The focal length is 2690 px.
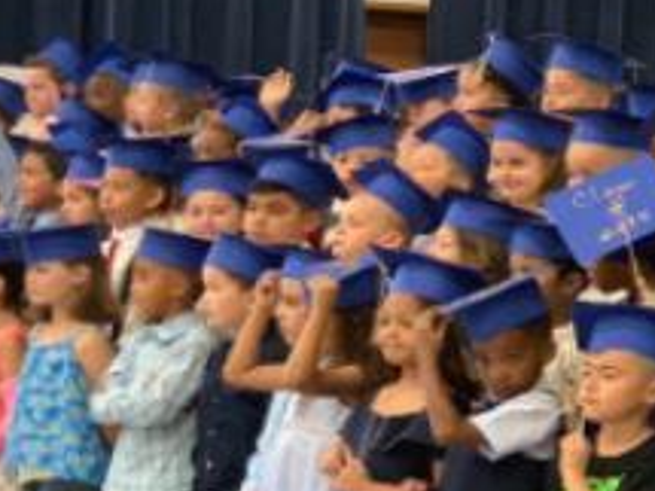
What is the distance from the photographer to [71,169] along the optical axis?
6.62 meters

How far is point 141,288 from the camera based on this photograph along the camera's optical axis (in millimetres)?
5668

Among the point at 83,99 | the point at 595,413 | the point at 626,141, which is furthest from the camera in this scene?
the point at 83,99

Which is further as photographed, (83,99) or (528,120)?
(83,99)

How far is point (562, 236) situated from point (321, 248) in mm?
965

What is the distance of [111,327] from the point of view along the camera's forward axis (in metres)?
6.05

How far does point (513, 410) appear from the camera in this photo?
15.5 ft

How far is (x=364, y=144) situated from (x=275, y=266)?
755 millimetres

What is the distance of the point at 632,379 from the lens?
4.42 metres

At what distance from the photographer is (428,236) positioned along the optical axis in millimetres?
5338

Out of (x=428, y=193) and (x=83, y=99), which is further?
(x=83, y=99)

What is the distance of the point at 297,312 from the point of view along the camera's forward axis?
520 cm

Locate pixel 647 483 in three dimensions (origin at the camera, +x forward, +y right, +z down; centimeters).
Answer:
(443, 53, 39)

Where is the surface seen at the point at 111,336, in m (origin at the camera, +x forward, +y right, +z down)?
(6.06, -0.49, 0.21)

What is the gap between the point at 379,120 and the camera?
6226 millimetres

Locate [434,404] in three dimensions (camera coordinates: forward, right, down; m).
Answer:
(4.74, 0.19, 0.28)

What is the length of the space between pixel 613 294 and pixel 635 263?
3.3 inches

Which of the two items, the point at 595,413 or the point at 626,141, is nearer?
the point at 595,413

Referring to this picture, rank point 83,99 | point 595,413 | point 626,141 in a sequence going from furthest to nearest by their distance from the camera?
point 83,99, point 626,141, point 595,413

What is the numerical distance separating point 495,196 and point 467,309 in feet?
3.20

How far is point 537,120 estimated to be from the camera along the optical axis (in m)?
5.63

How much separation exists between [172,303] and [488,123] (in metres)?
0.90

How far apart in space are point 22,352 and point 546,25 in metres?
4.78
